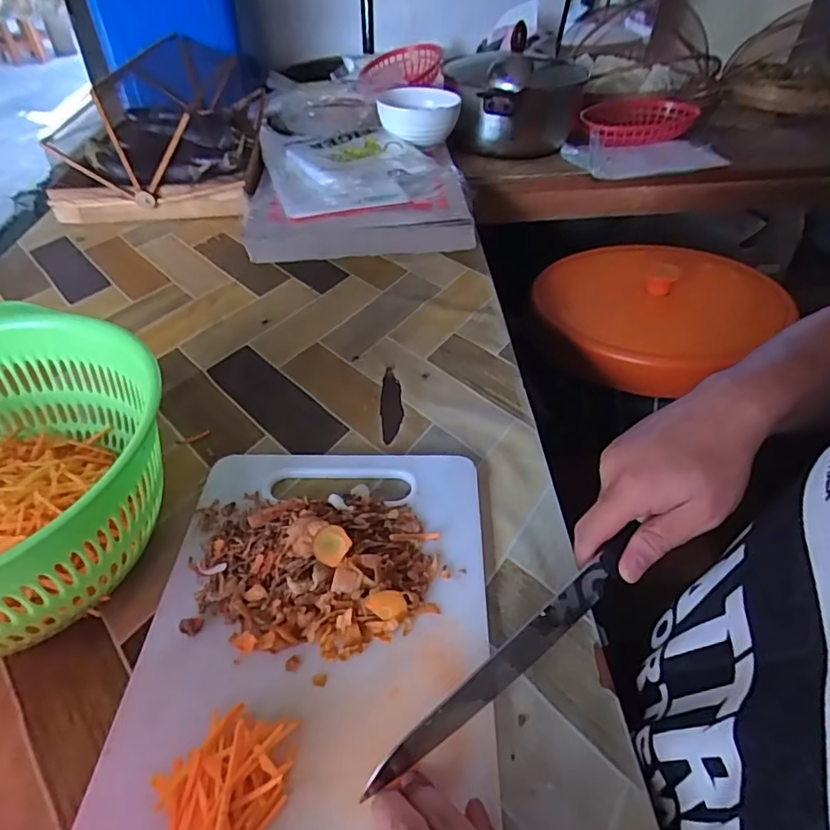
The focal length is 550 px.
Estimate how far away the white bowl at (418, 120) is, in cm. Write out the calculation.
Edges: (376, 109), (460, 109)
Actual span ≈ 13.1 cm
Span in the image = 460 - 376 = 84 px
Depth = focal length * actual span / span in the image = 550 * 13.1 / 84 = 85.8 cm
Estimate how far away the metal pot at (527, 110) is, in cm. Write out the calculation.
Edges: (445, 78), (588, 78)
Actual span ≈ 23.3 cm
Span in the image = 588 - 445 = 143 px
Depth = focal length * actual span / span in the image = 550 * 23.3 / 143 = 89.6 cm
